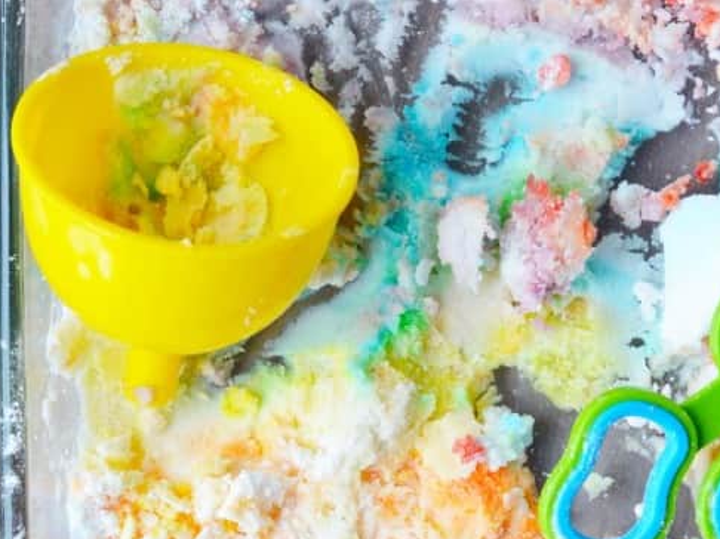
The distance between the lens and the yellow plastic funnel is 516 mm.
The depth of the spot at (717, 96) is 564 mm.
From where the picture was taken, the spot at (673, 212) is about 560 mm away.
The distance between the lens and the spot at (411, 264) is 556 mm.
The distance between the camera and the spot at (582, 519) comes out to 564 mm.
